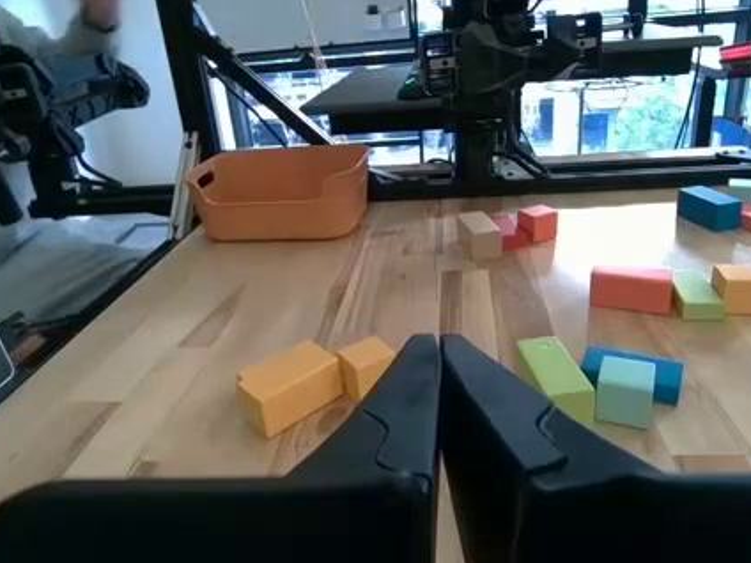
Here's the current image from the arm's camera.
Prompt: Which way along the left-right axis of the frame is the hand from the red block @ (627, 287)?
A: right B: left
Response: B: left

Prompt: Tell me: which way should the gripper move sideways to line up with the teal block @ (627, 379), left or right?
A: left B: right
Response: B: right

Prompt: Tell me whether the red block @ (627, 287) needs to go down or up in the image to reach the teal block @ (627, 379).
A: up B: down
Response: B: down

